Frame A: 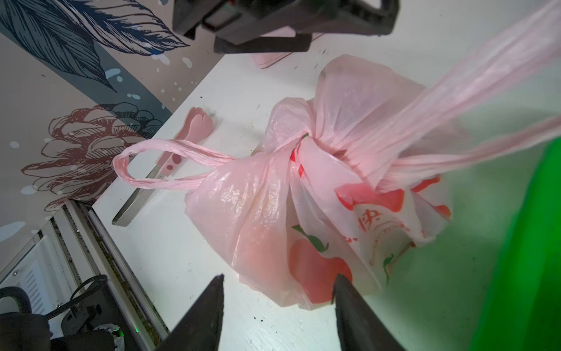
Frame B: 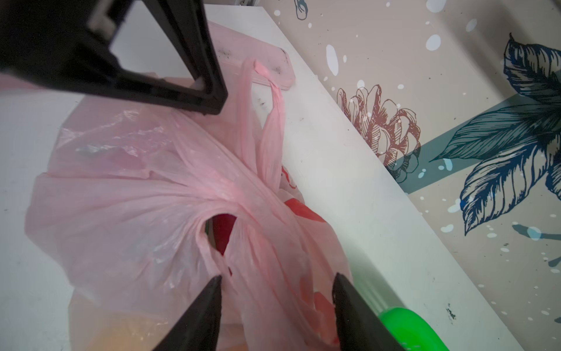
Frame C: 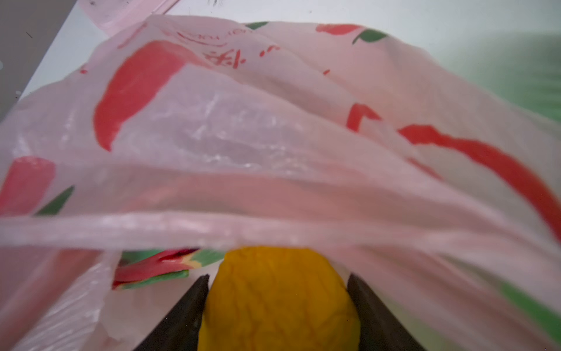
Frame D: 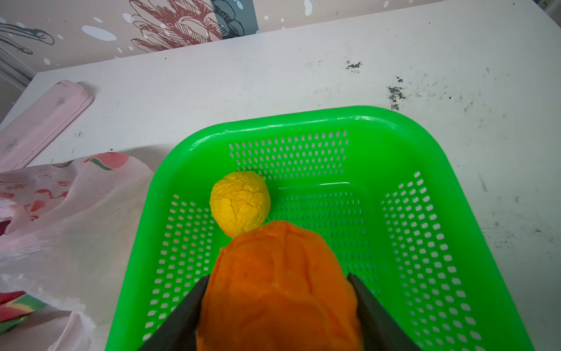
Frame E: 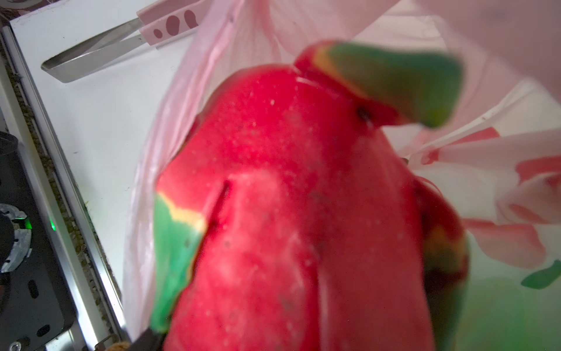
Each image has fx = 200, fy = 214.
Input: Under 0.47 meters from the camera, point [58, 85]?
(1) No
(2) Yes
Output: (2) Yes
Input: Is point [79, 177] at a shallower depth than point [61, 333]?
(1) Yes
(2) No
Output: (2) No
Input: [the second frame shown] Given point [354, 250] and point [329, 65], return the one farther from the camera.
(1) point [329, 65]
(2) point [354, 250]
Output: (1) point [329, 65]
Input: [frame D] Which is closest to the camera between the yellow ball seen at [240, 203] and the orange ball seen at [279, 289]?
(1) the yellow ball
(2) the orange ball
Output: (2) the orange ball
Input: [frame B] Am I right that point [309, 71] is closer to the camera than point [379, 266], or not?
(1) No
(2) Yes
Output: (1) No
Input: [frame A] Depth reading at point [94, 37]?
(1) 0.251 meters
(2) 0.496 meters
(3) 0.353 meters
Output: (3) 0.353 meters
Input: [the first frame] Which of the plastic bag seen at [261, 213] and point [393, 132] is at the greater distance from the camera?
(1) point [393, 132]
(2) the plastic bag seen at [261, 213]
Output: (2) the plastic bag seen at [261, 213]
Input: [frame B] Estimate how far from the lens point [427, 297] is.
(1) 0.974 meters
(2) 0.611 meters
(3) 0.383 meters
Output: (3) 0.383 meters
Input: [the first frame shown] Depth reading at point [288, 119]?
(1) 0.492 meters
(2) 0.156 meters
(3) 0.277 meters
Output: (2) 0.156 meters
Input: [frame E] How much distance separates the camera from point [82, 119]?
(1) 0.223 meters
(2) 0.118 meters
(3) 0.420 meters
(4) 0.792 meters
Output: (1) 0.223 meters
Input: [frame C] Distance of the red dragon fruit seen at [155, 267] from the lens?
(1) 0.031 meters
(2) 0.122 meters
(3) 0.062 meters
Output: (2) 0.122 meters
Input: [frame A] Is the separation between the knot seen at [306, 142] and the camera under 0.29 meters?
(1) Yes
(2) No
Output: (1) Yes
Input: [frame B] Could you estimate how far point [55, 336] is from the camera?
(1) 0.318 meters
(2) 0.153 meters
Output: (2) 0.153 meters
